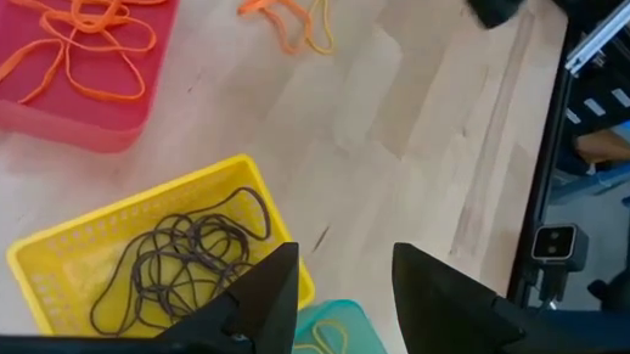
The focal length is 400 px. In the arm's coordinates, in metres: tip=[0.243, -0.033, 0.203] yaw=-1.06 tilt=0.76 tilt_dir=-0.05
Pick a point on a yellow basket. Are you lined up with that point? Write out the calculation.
Yellow basket: pixel (63, 260)
Spot straight below the gripper: (184, 288)
Offset right in the picture ≈ -0.081 m
Offset up in the picture ≈ 0.015 m
Picture right, in the arm's axes = (cos(yaw), sin(yaw)) = (cos(-1.06), sin(-1.06)) = (0.489, -0.872)
Picture up, in the arm's axes = (-sin(yaw), cos(yaw)) = (0.872, 0.489)
Move = offset right × picture right + offset up × picture up = -0.081 × (0.489, -0.872) + 0.015 × (0.872, 0.489) = (-0.027, 0.078) m
Target = tip + move = (0.243, -0.033) + (-0.027, 0.078) = (0.216, 0.045) m
Length of the move = √((-0.027)² + 0.078²) = 0.083 m
Lined up (within 0.02 m)? 0.083 ≥ 0.02, so no
